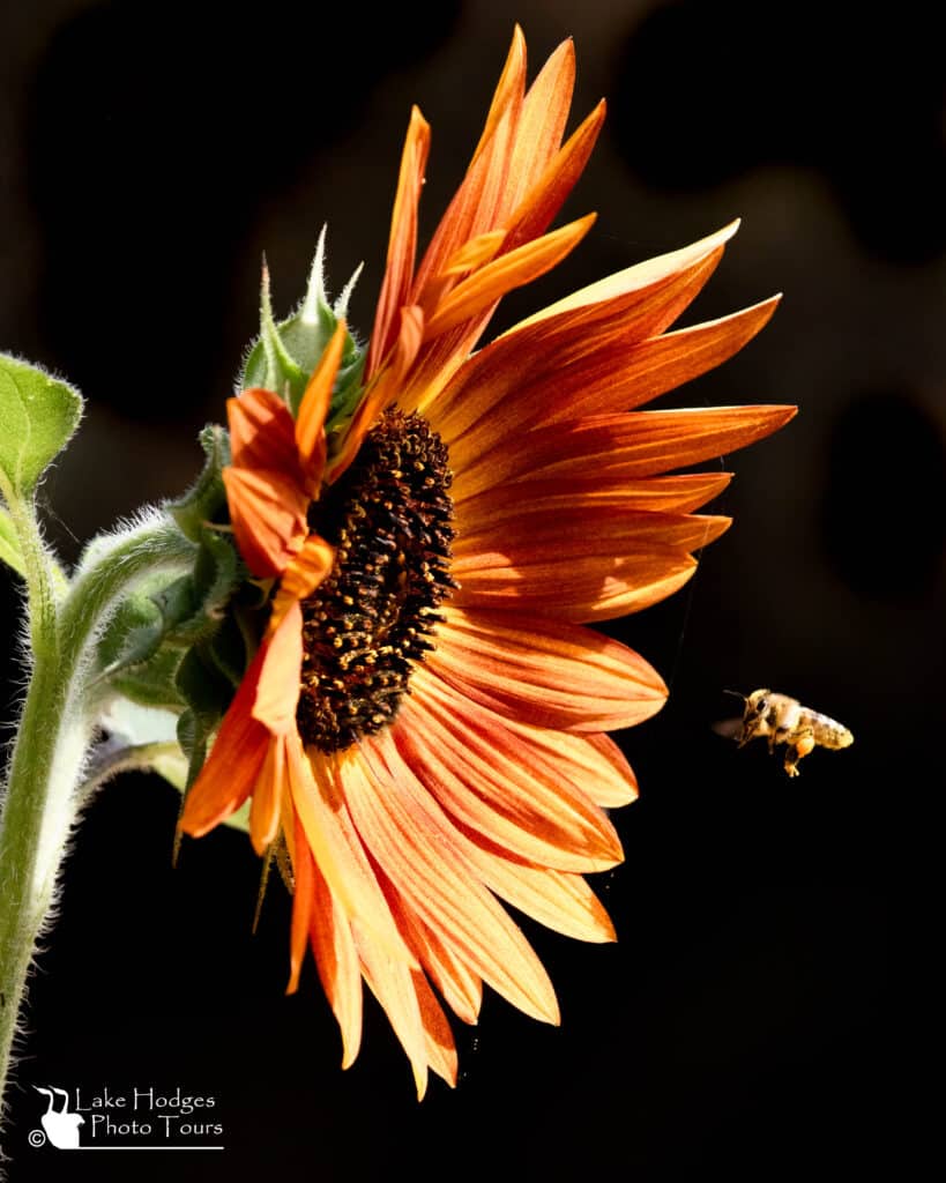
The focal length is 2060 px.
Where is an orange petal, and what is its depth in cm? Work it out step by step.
Position in the image: (624, 446)
Opposite edges: (457, 475), (796, 410)
Span in the image = √((796 - 457)² + (475 - 410)²) = 345 px
Physical span ≈ 3.9 cm
Depth = focal length · physical span / span in the image = 2060 · 3.9 / 345 = 23.3 cm
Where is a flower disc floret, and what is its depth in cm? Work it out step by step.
Position in the image: (375, 583)
Opposite edges: (337, 749), (415, 415)
Span in the image = √((415 - 337)² + (749 - 415)²) = 343 px
Physical span ≈ 3.9 cm
Depth = focal length · physical span / span in the image = 2060 · 3.9 / 343 = 23.4 cm
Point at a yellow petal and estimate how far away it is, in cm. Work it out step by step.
Position in the image: (444, 880)
Opposite edges: (363, 745), (552, 1022)
Span in the image = √((552 - 363)² + (1022 - 745)²) = 335 px
Physical span ≈ 3.8 cm
Depth = focal length · physical span / span in the image = 2060 · 3.8 / 335 = 23.4 cm
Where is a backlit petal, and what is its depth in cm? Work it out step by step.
Position in the image: (546, 672)
Opposite edges: (438, 644), (662, 700)
Span in the image = √((662 - 438)² + (700 - 644)²) = 231 px
Physical span ≈ 2.8 cm
Depth = focal length · physical span / span in the image = 2060 · 2.8 / 231 = 25.0 cm
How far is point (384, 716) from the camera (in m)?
0.245
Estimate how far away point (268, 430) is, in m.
0.185
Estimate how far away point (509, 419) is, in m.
0.238
